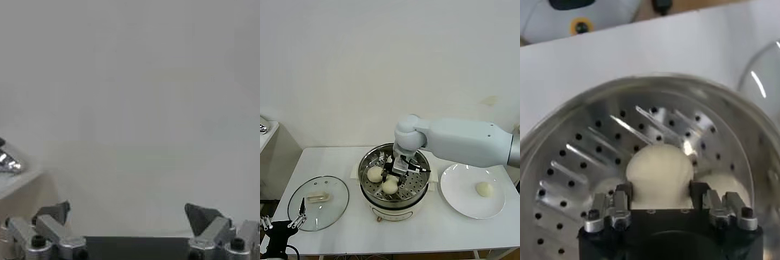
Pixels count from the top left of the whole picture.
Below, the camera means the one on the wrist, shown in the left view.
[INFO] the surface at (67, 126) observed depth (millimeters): 737
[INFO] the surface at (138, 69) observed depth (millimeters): 702
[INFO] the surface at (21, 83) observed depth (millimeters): 744
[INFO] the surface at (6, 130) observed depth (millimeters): 762
